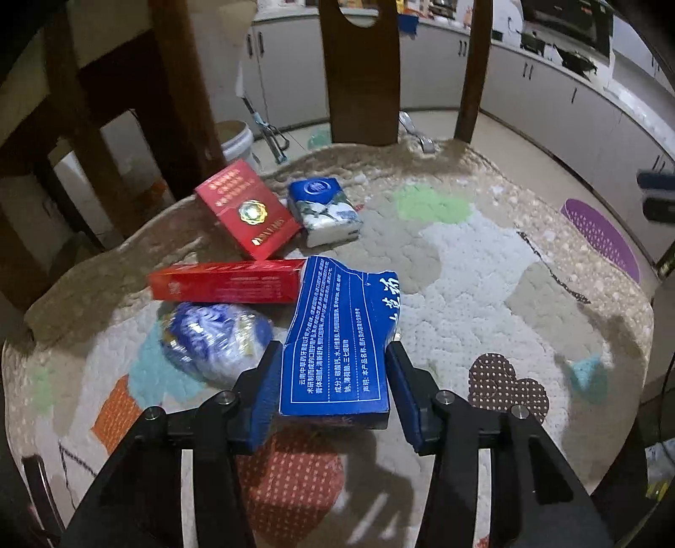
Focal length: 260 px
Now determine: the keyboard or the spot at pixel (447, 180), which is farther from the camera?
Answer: Not in view.
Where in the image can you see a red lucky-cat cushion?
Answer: Not in this picture.
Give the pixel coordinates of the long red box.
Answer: (228, 281)
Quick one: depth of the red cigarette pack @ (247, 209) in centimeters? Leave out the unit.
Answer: 20.3
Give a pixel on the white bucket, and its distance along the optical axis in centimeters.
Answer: (234, 141), 62.3 centimetres
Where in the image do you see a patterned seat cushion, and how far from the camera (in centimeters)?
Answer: (464, 270), 21.1 centimetres
